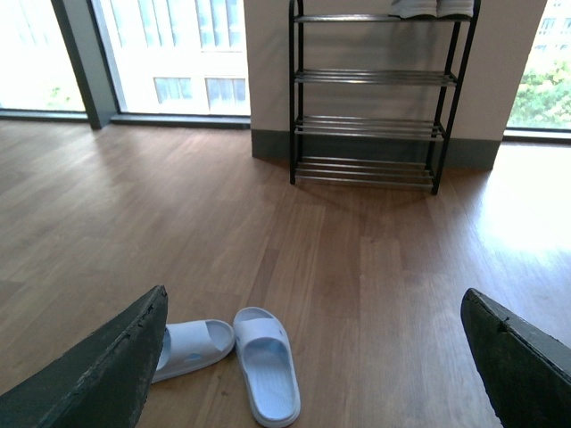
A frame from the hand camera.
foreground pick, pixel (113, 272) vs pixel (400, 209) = pixel (113, 272)
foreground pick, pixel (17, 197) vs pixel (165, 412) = pixel (165, 412)
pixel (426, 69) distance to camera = 112cm
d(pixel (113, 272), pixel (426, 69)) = 109cm
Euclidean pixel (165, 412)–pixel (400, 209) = 84cm
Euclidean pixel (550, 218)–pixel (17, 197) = 169cm
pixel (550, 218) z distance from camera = 105cm
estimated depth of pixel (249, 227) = 103cm
